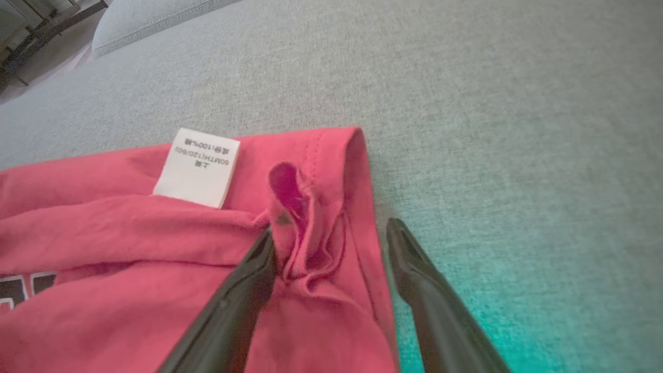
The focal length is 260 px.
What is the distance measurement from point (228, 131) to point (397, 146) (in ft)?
0.308

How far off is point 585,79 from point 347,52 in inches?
4.68

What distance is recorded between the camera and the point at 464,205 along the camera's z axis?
0.319 feet

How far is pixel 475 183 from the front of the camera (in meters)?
0.100

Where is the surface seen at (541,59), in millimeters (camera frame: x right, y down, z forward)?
(102, -73, 120)

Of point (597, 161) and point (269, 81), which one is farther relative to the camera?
point (269, 81)

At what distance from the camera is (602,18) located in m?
0.125

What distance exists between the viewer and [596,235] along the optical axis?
0.274 feet

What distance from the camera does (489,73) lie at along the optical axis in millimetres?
122

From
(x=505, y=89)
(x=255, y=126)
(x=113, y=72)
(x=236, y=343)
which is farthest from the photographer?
(x=113, y=72)

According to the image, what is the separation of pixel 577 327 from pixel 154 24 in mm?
626

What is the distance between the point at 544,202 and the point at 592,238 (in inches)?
0.73

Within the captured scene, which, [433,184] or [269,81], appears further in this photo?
[269,81]

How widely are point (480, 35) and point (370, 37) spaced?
0.202 feet

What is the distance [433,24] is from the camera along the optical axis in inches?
5.86

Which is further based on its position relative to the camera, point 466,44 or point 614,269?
point 466,44

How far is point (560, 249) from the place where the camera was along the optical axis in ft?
0.277

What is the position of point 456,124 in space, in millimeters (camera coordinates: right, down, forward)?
(56, -37, 113)

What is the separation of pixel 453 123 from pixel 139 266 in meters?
0.150

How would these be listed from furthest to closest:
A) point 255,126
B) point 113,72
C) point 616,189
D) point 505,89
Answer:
1. point 113,72
2. point 255,126
3. point 505,89
4. point 616,189

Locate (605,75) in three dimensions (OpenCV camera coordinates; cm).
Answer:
(12.4, -6.0, 10.8)

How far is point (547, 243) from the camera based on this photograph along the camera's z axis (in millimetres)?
86

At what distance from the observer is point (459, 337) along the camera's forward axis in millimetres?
61
